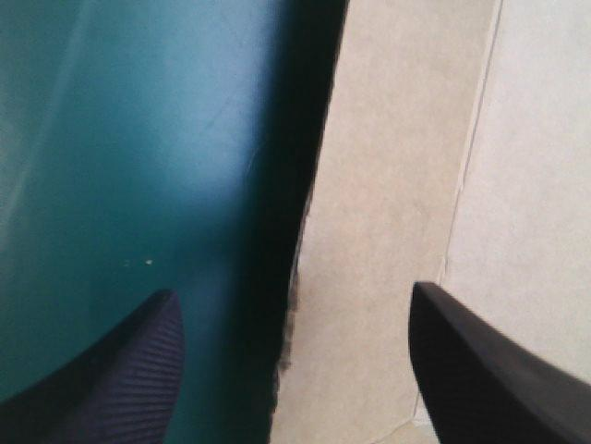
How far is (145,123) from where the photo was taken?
0.167 metres

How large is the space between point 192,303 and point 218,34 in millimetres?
104

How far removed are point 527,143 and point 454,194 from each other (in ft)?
0.149

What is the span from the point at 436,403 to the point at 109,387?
69 mm

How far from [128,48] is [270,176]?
6.9 centimetres

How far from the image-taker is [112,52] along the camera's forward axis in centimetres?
16.2

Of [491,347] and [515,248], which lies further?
[515,248]

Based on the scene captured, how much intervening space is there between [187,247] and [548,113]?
17.9 cm

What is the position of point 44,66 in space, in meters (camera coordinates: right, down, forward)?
(-0.084, -0.045, 0.156)

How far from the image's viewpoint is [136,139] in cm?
16.7

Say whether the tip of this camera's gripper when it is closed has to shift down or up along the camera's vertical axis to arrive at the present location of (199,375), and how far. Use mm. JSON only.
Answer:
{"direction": "down", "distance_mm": 39}

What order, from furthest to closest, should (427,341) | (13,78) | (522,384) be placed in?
(13,78) > (427,341) > (522,384)

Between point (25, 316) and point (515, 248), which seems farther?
point (515, 248)

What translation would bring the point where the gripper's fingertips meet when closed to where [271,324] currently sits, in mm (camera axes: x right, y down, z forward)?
(-10, 21, 72)

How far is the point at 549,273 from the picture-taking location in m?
0.233

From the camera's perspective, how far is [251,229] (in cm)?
18.3

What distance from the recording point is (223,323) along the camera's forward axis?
185 millimetres

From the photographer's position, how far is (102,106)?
6.40 inches

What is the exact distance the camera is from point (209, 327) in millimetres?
183

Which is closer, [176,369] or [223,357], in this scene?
[176,369]

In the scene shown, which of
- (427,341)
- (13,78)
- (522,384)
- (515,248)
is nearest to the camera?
(522,384)

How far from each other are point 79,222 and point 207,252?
0.153 ft

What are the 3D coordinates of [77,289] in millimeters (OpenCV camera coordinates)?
(-77, 33, 166)

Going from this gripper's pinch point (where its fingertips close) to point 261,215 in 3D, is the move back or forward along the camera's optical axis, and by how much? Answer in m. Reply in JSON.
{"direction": "forward", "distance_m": 0.064}

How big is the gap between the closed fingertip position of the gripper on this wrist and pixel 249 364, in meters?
0.082

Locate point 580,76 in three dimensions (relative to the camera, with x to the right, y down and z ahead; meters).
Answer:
(0.140, -0.060, 0.223)

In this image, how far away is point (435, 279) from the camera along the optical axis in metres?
0.208
